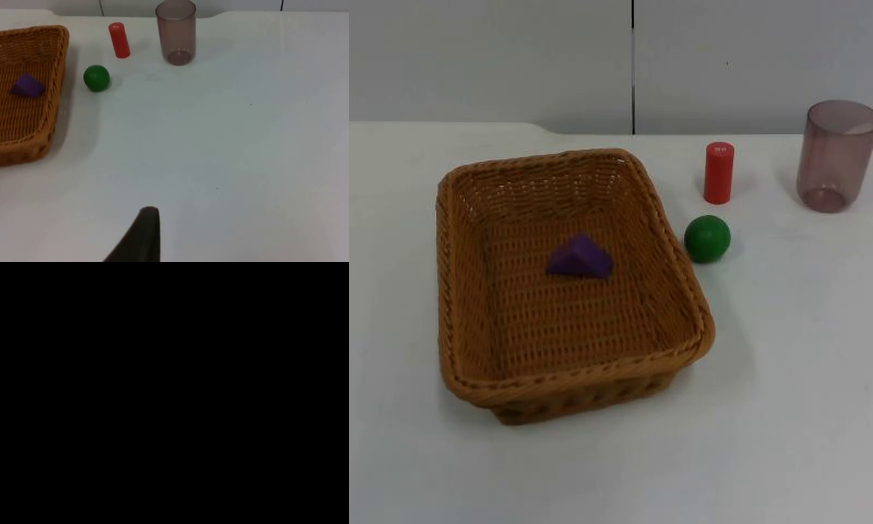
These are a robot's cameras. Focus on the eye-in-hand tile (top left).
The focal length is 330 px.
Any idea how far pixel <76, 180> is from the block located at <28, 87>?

20.7 cm

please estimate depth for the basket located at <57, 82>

52.5 cm

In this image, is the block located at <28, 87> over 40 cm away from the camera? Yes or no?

yes

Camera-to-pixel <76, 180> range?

46.9 cm

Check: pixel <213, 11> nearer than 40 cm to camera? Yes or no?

no

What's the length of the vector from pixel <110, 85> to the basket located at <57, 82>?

10.5 cm

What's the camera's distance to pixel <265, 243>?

38.9 cm

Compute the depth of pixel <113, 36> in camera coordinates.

62.3 cm

